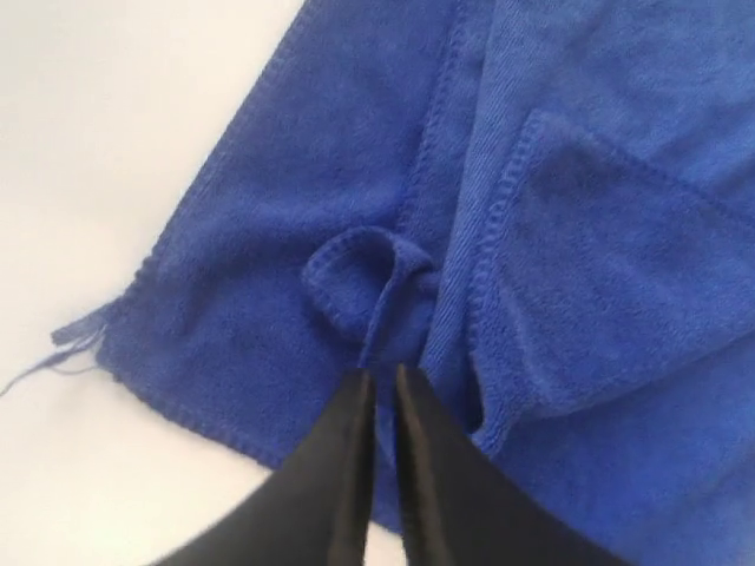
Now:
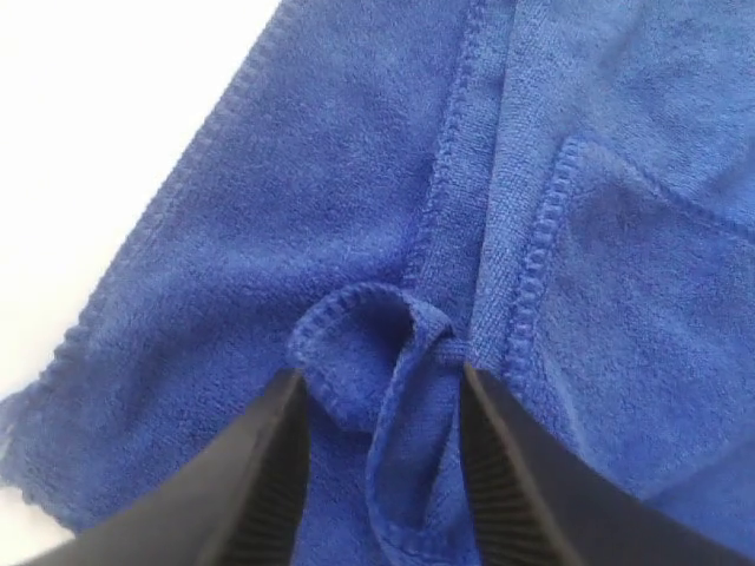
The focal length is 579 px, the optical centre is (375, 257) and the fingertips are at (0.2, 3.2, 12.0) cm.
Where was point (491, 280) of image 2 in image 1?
[461, 225]
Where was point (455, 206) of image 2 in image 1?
[439, 168]
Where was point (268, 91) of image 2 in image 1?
[292, 77]
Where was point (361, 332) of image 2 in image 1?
[359, 265]
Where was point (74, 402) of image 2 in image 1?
[149, 311]
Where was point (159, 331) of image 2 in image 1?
[209, 262]
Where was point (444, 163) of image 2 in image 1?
[431, 132]
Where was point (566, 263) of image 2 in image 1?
[525, 212]
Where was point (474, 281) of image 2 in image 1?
[451, 226]
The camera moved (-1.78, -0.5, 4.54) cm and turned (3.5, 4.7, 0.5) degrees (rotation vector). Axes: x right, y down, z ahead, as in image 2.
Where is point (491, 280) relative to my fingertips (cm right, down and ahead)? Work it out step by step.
Match in image 1: (461, 225)
Lens distortion: small
Corrected for the turn = (461, 225) rotated by (-3.5, -4.7, -0.5) degrees = (413, 260)
Shift in x = 413 - 491 = -78 px
Pixels from centre = 413 - 375 = 38 px
Depth = (focal length · move right - pixels from centre · move ahead) / shift = (579 · (-1.78) - 38 · 4.54) / (-78) = (-1030.62 - 172.52) / (-78) = -1203.14 / (-78) = 15.4 cm
Right of the camera = (x - centre x) · depth / focal length = (491 - 375) · 15.4 / 579 = 3.1 cm
Down from the camera = (y - centre y) · depth / focal length = (280 - 257) · 15.4 / 579 = 0.6 cm
Offset = (right, down, depth) - fingertips = (3.1, 0.6, 15.4) - (0.2, 3.2, 12.0) = (2.9, -2.6, 3.4) cm
Between the fingers? no
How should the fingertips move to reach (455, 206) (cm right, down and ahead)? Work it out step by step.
Match in image 1: (439, 168)
Lens distortion: small
Corrected for the turn = (439, 168) rotated by (-3.5, -4.7, -0.5) degrees = (390, 204)
Shift in x = 390 - 455 = -65 px
Pixels from centre = 390 - 375 = 15 px
Depth = (focal length · move right - pixels from centre · move ahead) / shift = (579 · (-1.78) - 15 · 4.54) / (-65) = (-1030.62 - 68.1) / (-65) = -1098.72 / (-65) = 16.9 cm
Right of the camera = (x - centre x) · depth / focal length = (455 - 375) · 16.9 / 579 = 2.3 cm
Down from the camera = (y - centre y) · depth / focal length = (206 - 257) · 16.9 / 579 = -1.5 cm
Offset = (right, down, depth) - fingertips = (2.3, -1.5, 16.9) - (0.2, 3.2, 12.0) = (2.1, -4.7, 4.9) cm
Between the fingers? no
